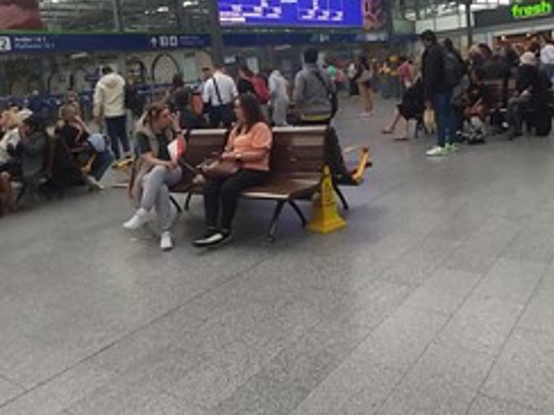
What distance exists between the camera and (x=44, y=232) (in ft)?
20.2

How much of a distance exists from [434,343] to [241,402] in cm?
109

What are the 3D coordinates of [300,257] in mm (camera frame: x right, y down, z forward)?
(186, 362, 4512)

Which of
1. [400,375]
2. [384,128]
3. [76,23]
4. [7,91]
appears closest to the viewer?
[400,375]

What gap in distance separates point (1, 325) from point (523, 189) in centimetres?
511

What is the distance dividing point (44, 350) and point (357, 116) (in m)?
13.1

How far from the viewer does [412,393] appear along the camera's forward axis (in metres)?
2.64

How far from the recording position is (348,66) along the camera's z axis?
26.3 m

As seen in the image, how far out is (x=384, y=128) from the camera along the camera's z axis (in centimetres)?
1221

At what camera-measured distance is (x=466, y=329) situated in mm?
3143

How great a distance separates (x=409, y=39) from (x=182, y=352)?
1221 inches

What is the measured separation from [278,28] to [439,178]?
13.7 metres

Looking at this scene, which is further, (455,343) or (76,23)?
(76,23)

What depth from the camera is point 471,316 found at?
3284mm

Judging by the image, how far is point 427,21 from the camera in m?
35.8

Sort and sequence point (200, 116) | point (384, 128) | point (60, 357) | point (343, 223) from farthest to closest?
1. point (384, 128)
2. point (200, 116)
3. point (343, 223)
4. point (60, 357)

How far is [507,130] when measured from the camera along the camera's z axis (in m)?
9.60

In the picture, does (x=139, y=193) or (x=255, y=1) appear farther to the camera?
(x=255, y=1)

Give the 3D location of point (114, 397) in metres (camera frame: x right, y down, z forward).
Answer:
(-0.82, 0.92, 2.83)

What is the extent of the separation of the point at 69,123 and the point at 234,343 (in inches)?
238

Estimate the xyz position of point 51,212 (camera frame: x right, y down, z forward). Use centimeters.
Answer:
(-305, 0, 719)

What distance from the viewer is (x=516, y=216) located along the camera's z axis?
499 cm

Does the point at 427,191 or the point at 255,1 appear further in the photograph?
the point at 255,1
